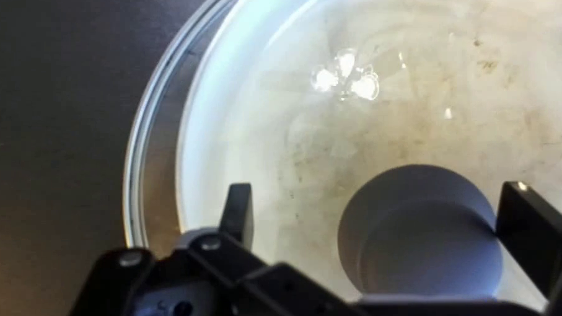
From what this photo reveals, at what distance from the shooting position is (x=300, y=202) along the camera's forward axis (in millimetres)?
290

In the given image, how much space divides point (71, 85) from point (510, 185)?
256mm

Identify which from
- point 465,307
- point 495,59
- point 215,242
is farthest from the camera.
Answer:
point 495,59

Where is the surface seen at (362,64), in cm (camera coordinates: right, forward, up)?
(5.0, 27.4, 5.7)

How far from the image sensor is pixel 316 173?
28.7 cm

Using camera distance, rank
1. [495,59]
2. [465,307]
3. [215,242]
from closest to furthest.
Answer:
[465,307], [215,242], [495,59]

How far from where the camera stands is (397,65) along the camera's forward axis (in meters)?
0.274

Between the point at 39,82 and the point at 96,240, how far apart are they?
0.353 ft

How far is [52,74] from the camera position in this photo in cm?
28.8

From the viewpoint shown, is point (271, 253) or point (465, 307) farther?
point (271, 253)

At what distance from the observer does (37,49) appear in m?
0.286

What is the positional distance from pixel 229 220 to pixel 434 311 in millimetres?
61

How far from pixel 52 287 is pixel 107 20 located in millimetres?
180

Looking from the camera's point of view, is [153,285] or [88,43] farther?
[88,43]

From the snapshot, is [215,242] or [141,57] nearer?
[215,242]

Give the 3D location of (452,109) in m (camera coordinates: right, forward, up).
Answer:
(0.106, 0.278, 0.030)

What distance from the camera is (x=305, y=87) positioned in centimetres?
27.5

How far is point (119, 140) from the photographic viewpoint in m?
0.293

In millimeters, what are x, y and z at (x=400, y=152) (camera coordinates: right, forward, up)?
(75, 283, 4)

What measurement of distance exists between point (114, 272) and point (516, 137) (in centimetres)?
25.8

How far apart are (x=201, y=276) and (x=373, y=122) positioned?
194 millimetres

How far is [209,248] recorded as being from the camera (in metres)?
0.114

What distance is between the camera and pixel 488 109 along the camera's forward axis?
0.910 feet
